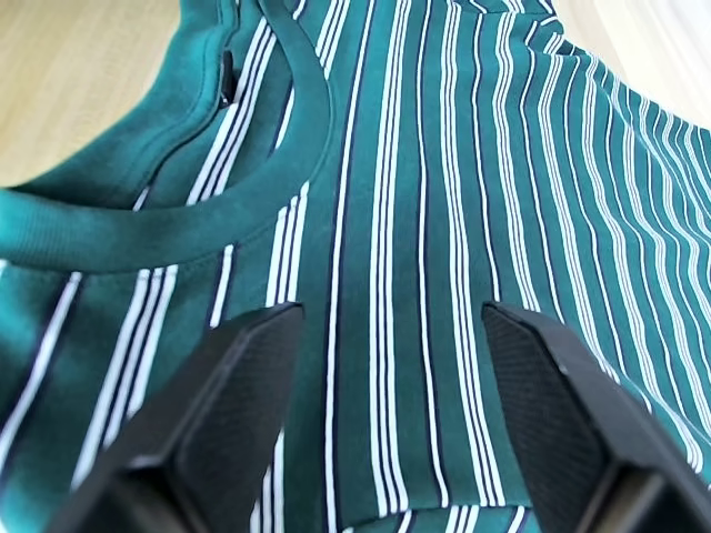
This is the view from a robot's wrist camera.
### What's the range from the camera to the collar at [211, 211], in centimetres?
The z-distance from the camera to the collar at [211, 211] is 12.8 centimetres.

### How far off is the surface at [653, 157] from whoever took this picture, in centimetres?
The surface at [653, 157] sits 27.6 centimetres from the camera.

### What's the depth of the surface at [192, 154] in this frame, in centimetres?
From the viewpoint of this photo, the surface at [192, 154] is 13.4 centimetres away.

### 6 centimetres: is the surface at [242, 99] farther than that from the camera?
yes

